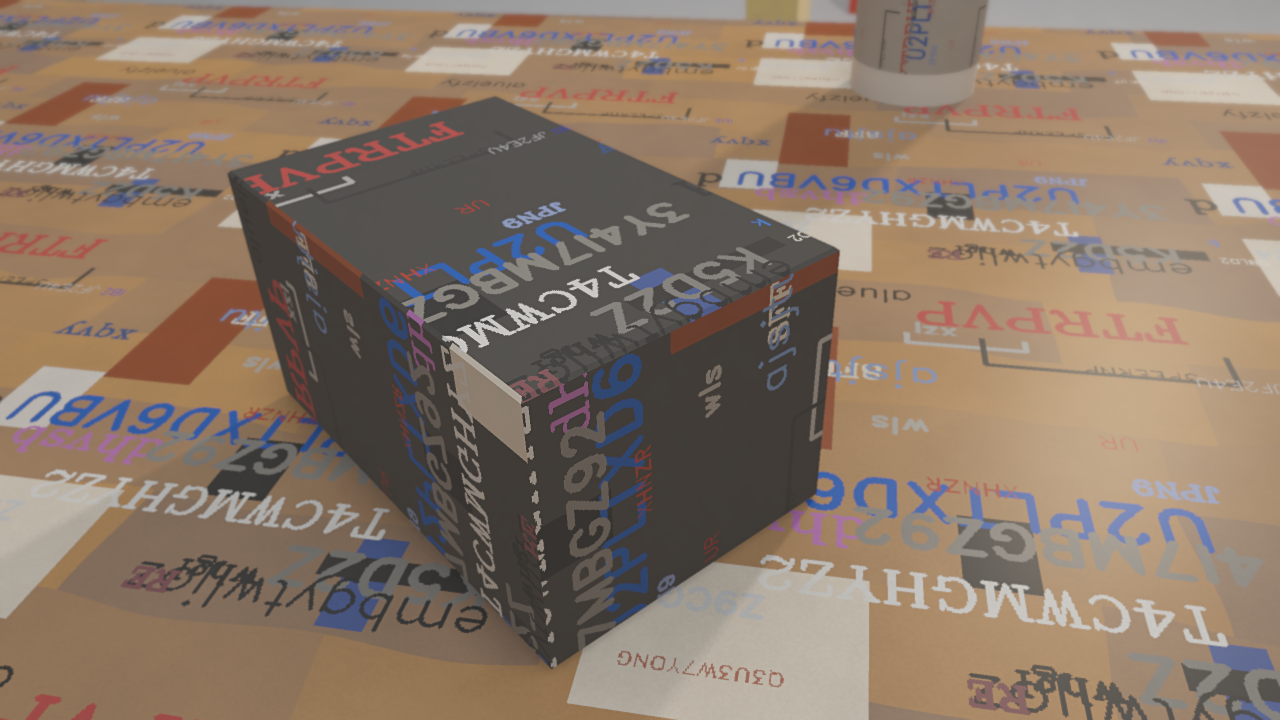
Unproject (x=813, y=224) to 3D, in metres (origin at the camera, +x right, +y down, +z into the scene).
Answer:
(0.064, -0.050, 0.368)

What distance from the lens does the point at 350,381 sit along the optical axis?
0.771ft

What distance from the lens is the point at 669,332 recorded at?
0.599 feet

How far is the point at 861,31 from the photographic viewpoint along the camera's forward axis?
18.46 inches

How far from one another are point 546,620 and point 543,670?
15mm

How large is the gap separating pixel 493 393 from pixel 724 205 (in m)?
0.08

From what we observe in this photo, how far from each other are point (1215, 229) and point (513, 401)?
301mm

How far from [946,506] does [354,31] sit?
490mm

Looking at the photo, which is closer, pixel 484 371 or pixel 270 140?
pixel 484 371

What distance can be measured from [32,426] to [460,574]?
0.464ft

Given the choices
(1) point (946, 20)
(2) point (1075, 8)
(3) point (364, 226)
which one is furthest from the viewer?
(2) point (1075, 8)

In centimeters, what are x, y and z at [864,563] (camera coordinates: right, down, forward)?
(5.1, 4.6, 22.6)

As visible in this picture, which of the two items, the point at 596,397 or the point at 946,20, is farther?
the point at 946,20

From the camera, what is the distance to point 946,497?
244 mm

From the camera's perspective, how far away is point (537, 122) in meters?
0.27

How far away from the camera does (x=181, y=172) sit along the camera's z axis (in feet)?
1.39

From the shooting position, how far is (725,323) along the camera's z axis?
0.631 feet

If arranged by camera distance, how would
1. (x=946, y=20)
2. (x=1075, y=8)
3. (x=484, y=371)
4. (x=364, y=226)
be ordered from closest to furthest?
(x=484, y=371) → (x=364, y=226) → (x=946, y=20) → (x=1075, y=8)

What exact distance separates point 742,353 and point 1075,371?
0.446ft

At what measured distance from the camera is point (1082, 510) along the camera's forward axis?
239 millimetres

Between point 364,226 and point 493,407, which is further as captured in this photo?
point 364,226

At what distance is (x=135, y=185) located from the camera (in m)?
0.41

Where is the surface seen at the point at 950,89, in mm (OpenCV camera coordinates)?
(145, -126, 464)
